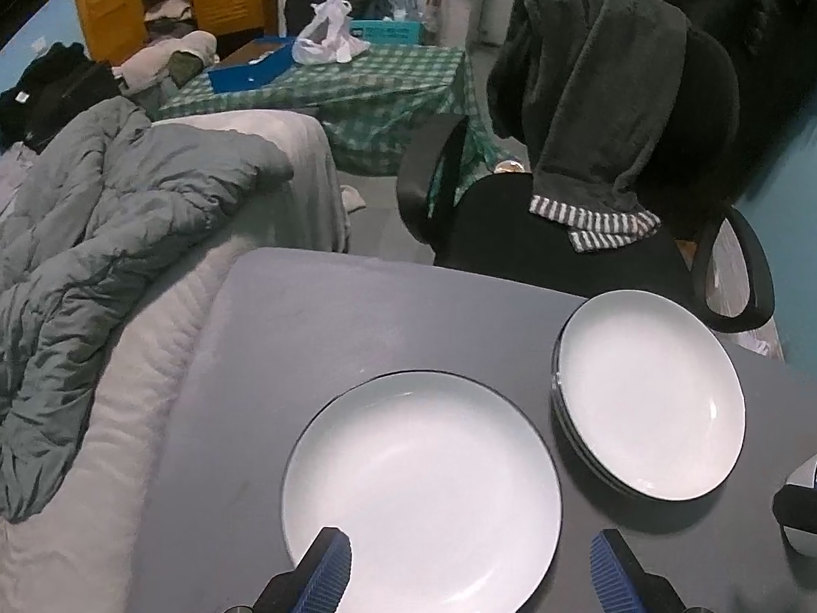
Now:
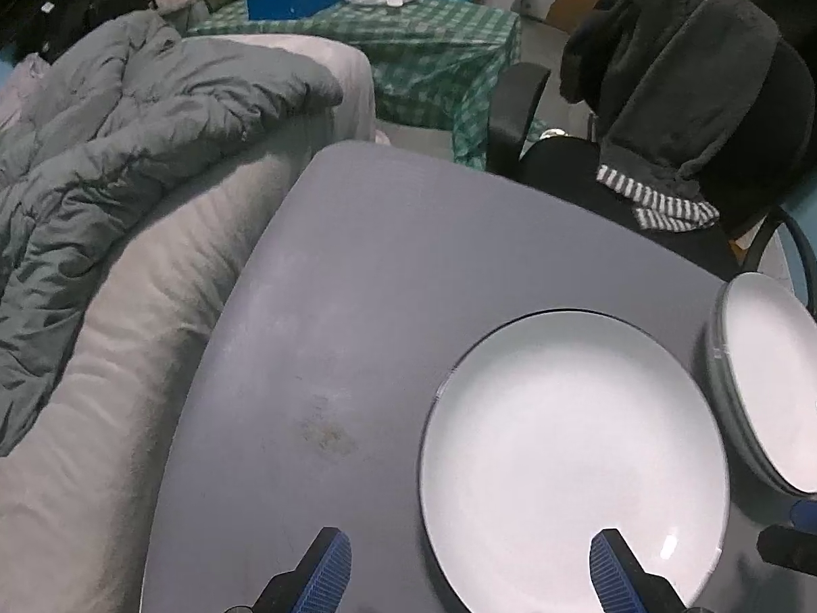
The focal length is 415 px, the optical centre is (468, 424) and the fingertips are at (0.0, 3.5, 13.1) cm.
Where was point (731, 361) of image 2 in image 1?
[566, 389]
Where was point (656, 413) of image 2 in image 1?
[494, 444]
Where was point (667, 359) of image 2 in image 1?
[494, 398]
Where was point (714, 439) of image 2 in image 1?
[546, 462]
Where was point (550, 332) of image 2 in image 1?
[385, 393]
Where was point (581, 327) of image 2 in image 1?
[411, 384]
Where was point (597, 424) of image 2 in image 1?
[439, 459]
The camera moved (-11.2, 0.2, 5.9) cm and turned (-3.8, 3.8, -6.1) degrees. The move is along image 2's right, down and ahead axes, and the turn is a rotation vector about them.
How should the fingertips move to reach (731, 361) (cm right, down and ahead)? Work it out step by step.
Match in image 1: (566, 389)
Lens distortion: too large to triangulate
Depth by eye ≈ 21.6 cm
Right of the camera ≈ 16.2 cm
Down from the camera ≈ -3.9 cm
Offset = (right, down, depth) - fingertips = (16.2, -3.9, 21.6) - (0.0, 3.5, 13.1) = (16.2, -7.4, 8.5) cm
If I closed now, would that point be between the fingertips? no
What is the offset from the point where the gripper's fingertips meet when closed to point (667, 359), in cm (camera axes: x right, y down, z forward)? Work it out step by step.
Match in image 1: (494, 398)
Lens distortion: too large to triangulate
Depth by eye ≈ 21.5 cm
Right of the camera ≈ 11.4 cm
Down from the camera ≈ -3.7 cm
Offset = (right, down, depth) - fingertips = (11.4, -3.7, 21.5) - (0.0, 3.5, 13.1) = (11.4, -7.2, 8.4) cm
If I closed now, would that point be between the fingertips? no
